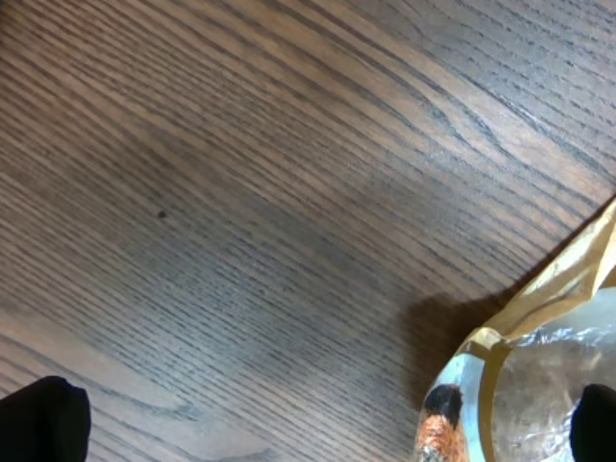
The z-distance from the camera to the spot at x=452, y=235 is 18.6 centimetres.
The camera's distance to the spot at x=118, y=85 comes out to 18.5 centimetres.
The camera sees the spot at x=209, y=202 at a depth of 19.2 centimetres.
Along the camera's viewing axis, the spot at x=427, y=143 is 17.9 centimetres out.
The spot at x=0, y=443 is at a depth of 7.6 centimetres.
